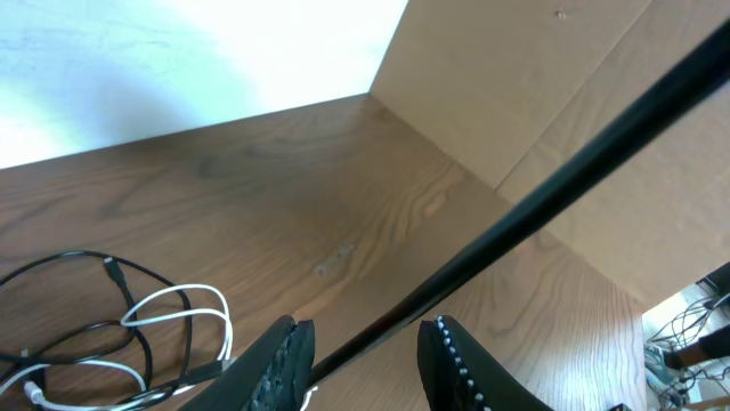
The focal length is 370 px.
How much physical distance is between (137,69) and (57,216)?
19.2 cm

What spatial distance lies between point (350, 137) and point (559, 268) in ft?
1.686

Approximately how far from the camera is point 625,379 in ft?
1.978

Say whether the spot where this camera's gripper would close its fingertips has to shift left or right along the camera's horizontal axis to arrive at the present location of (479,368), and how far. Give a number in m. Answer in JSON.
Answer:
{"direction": "right", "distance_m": 0.021}

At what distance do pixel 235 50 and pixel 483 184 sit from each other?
61.8 centimetres

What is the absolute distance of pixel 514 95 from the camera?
2.591 ft

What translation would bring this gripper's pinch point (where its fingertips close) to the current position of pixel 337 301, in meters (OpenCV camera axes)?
(-0.037, 0.087, 0.371)

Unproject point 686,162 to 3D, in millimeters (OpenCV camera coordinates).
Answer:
(585, -80, 673)

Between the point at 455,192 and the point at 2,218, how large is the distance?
71.2 centimetres

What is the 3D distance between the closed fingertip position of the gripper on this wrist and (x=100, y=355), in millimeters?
334

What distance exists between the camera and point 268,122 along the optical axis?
686 millimetres

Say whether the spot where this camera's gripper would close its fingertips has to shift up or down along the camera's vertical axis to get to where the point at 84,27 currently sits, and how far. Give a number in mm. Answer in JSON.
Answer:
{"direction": "up", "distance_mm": 215}

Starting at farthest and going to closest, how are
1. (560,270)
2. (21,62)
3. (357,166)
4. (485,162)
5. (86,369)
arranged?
(485,162)
(560,270)
(357,166)
(21,62)
(86,369)

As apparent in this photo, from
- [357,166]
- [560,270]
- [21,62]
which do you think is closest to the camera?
[21,62]

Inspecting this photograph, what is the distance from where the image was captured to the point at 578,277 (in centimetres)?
77.5

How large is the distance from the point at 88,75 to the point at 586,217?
90.2 centimetres

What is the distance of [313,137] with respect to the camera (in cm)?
71.6

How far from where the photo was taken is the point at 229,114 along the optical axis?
62.2cm

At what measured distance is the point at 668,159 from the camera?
2.249 feet

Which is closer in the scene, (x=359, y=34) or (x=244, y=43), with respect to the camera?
(x=244, y=43)

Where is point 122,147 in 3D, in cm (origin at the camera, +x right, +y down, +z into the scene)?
(-32.8, -7.8, 49.1)

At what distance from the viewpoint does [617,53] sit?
26.21 inches

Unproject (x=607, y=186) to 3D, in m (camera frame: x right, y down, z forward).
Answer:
(0.496, -0.040, 0.761)

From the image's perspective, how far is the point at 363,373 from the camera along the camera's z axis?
0.412 m

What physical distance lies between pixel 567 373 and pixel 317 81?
684mm

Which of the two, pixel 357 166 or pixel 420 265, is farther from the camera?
pixel 357 166

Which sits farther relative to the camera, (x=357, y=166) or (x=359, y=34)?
(x=359, y=34)
